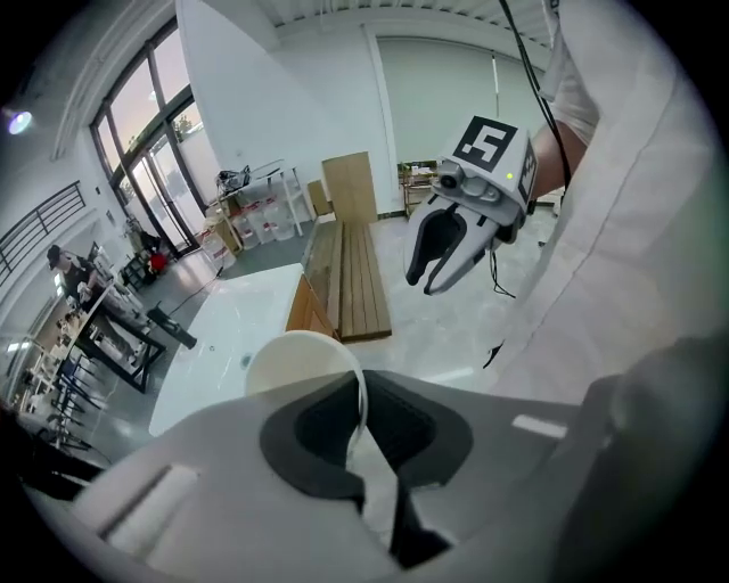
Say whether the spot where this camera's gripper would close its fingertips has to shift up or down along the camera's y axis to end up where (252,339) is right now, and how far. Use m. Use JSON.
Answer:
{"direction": "down", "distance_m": 0.105}

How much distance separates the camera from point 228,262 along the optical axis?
1.794 m

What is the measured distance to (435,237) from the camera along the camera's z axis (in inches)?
7.94

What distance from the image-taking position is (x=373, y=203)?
2318mm

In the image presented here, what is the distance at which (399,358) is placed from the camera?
1.045 m

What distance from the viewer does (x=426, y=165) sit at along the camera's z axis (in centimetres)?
193.5

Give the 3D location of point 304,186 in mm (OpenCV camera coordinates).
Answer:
(-785, -1417, 2085)

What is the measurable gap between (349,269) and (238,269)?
51.24 inches

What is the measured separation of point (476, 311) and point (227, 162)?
11.067 ft

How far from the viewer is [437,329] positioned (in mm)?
1127

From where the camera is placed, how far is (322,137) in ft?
5.544

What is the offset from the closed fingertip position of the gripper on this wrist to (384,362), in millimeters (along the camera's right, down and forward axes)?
(135, 416, 930)

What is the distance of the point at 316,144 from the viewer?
1739mm

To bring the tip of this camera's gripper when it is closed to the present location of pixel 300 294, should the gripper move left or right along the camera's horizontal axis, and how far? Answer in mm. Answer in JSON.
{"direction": "left", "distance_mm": 210}

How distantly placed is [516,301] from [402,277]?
1012 millimetres

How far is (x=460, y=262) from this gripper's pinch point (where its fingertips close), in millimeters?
129

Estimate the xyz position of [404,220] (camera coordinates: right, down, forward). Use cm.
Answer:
(63.1, -101.8, 238.8)

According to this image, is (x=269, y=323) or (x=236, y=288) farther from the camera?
(x=236, y=288)

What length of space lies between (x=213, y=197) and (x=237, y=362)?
3.458 metres

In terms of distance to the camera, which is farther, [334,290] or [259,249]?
[259,249]

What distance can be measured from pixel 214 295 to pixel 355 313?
2.883 ft

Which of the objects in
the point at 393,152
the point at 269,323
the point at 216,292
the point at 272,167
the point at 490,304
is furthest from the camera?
the point at 393,152

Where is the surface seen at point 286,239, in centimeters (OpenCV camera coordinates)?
(-93.8, -61.8, 199.0)

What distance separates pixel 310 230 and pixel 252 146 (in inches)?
56.51

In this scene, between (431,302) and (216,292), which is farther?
(431,302)

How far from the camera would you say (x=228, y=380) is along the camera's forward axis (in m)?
0.365

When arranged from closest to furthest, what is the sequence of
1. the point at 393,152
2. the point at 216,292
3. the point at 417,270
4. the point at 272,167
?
1. the point at 417,270
2. the point at 216,292
3. the point at 272,167
4. the point at 393,152
